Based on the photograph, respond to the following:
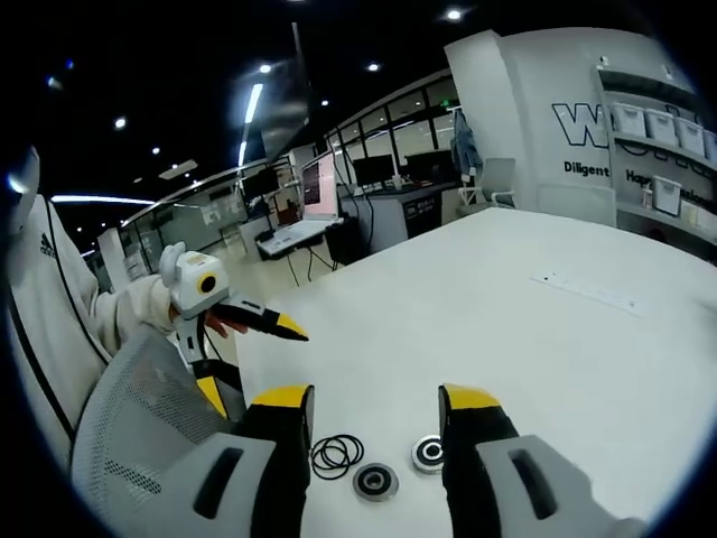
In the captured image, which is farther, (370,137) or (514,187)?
(370,137)

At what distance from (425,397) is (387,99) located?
4.506 meters

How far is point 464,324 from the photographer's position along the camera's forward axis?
0.363 metres

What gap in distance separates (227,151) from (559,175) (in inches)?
236.37

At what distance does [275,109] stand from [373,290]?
2.355 feet

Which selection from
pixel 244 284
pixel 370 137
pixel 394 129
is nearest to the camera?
pixel 244 284

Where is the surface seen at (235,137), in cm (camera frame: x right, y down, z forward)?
(-273.6, -281.8, 367.4)

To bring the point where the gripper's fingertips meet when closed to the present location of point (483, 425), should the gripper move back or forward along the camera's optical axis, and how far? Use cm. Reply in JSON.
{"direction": "back", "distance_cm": 6.1}

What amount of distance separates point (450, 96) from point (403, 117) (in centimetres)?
107.6

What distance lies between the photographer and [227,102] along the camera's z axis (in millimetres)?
2430

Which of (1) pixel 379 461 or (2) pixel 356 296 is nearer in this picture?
(1) pixel 379 461

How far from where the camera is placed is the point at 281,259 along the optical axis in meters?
3.697

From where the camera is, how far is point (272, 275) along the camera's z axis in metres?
3.128

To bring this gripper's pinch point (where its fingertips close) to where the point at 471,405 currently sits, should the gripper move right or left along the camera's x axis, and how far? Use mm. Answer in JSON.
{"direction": "right", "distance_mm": 36}

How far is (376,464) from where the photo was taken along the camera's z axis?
17.5 centimetres

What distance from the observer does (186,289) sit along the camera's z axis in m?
0.214

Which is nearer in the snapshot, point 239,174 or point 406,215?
point 406,215

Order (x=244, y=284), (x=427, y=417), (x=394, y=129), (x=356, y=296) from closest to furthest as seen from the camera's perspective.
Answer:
(x=427, y=417), (x=356, y=296), (x=244, y=284), (x=394, y=129)

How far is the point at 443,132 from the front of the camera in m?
3.129

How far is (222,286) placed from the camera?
0.255 metres

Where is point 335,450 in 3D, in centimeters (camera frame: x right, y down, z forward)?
(-3.8, 19.5, 21.1)

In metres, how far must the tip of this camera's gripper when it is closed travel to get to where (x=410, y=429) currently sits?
0.151

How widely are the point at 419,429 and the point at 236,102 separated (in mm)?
4293

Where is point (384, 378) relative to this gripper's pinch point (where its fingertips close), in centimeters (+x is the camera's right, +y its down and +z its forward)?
(1.6, 7.8, 17.6)

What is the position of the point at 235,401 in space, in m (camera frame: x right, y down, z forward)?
(-0.203, 0.192, 0.281)

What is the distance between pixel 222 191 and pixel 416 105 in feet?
15.241

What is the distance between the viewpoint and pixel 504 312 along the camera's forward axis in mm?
361
